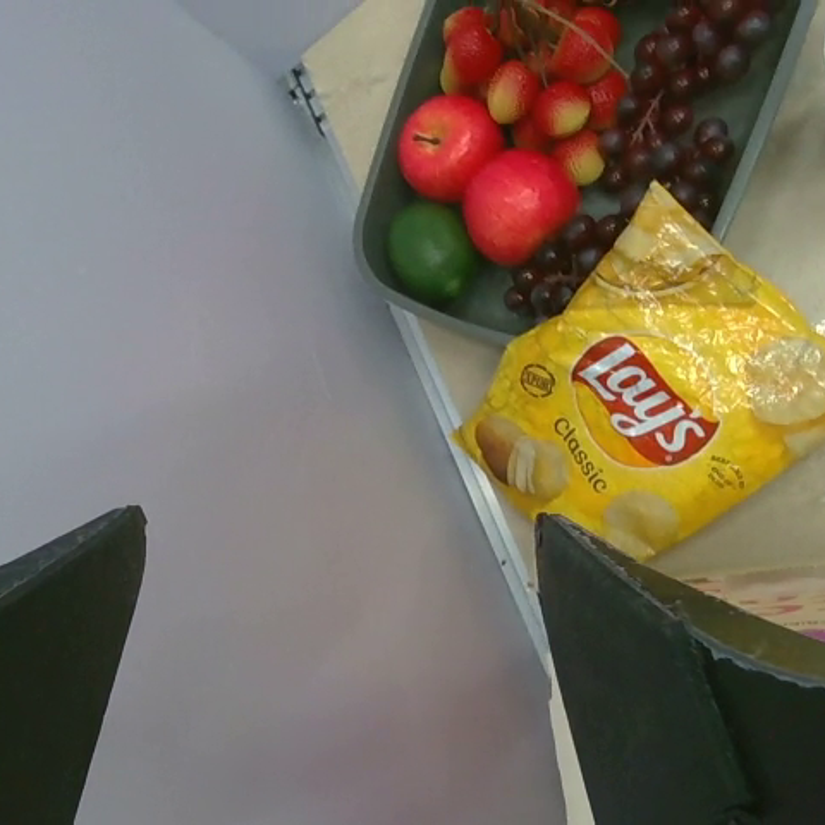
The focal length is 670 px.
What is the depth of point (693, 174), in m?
0.427
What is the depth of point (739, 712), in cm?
6.8
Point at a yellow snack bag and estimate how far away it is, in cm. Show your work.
Position in the image: (647, 408)
Opposite edges: (557, 317), (753, 492)
Size in the image = sqrt((753 - 557)^2 + (492 - 317)^2) = 263 px
True size ≈ 15.2 cm
Distance from the camera = focal length * true size / size in the image = 670 * 15.2 / 263 = 38.7 cm
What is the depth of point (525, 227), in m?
0.449
